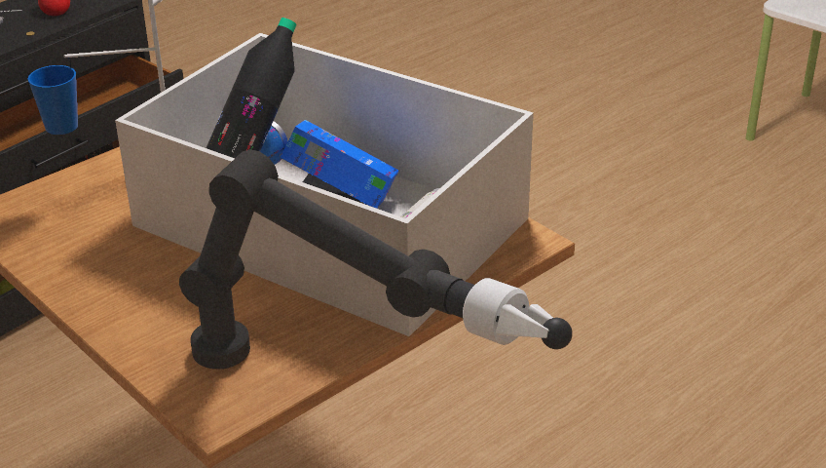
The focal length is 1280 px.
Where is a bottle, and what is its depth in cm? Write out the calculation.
Pixel: (256, 94)
Edges: (230, 156), (289, 19)
Apparent size = sqrt((289 - 230)^2 + (156 - 19)^2) = 149 px
Real size ≈ 27.2 cm
Depth = focal length * real size / apparent size = 1280 * 27.2 / 149 = 233.7 cm
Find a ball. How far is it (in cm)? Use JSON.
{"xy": [557, 333], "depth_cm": 170.5}
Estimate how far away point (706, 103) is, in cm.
427.7
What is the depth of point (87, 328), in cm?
209.1
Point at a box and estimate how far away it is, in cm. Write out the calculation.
Pixel: (339, 164)
Edges: (290, 137), (388, 190)
Apparent size = sqrt((388 - 290)^2 + (190 - 137)^2) = 111 px
Real size ≈ 20.1 cm
Depth = focal length * real size / apparent size = 1280 * 20.1 / 111 = 231.8 cm
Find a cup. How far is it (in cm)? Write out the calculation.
Pixel: (56, 97)
Edges: (51, 65), (55, 133)
Apparent size = sqrt((55 - 51)^2 + (133 - 65)^2) = 68 px
Real size ≈ 12.3 cm
Depth = focal length * real size / apparent size = 1280 * 12.3 / 68 = 231.5 cm
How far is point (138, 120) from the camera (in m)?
2.25
